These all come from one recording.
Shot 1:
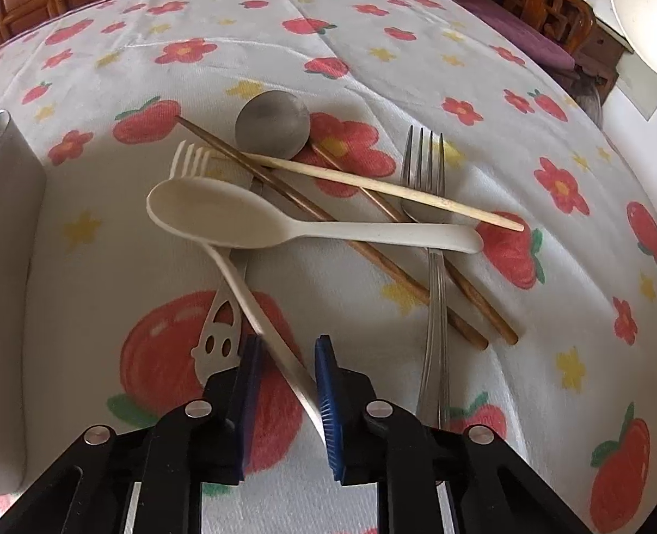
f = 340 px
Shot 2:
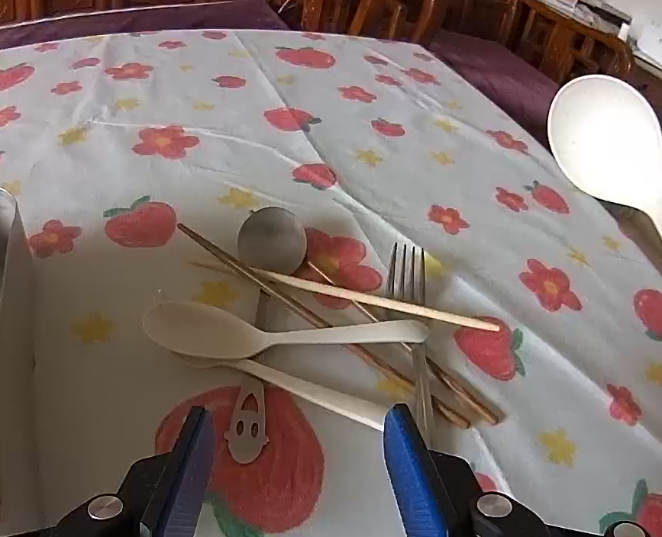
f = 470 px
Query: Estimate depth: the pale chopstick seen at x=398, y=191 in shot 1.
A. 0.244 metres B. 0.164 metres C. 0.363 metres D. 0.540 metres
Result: B
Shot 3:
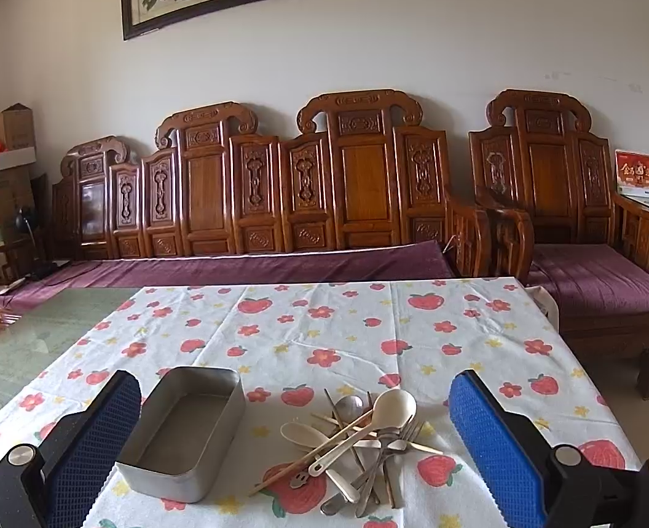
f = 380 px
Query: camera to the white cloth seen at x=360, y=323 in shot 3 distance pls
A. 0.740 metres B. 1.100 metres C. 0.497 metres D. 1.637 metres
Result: A
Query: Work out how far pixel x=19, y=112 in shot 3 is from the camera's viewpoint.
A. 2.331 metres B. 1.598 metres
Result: B
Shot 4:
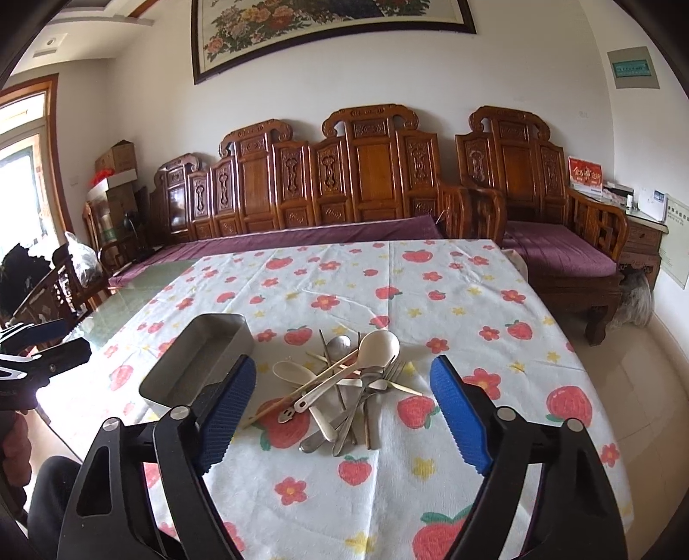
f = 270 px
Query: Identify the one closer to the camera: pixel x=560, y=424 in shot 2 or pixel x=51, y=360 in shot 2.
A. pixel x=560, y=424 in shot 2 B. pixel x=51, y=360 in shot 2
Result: B
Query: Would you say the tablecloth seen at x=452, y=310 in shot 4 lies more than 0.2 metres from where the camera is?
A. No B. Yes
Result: B
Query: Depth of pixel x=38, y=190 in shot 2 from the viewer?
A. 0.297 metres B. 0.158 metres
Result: A
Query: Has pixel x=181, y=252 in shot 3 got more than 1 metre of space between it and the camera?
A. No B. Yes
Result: B
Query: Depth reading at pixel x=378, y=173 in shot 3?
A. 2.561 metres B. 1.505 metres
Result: B
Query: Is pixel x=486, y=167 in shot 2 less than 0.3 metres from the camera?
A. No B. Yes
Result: A
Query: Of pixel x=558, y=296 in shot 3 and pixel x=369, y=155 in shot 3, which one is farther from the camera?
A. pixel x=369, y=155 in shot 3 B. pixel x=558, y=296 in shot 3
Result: A
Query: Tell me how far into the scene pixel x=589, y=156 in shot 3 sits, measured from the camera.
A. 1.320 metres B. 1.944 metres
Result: A
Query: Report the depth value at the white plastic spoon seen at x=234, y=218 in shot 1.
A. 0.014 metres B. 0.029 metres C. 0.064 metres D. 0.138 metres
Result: D
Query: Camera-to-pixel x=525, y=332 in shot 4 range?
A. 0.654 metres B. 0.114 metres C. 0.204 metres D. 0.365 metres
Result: D
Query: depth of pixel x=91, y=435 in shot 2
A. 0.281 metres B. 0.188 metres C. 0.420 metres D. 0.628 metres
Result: B
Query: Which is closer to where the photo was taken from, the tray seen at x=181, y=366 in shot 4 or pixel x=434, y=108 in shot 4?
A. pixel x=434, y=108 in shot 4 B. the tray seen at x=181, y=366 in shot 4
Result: B
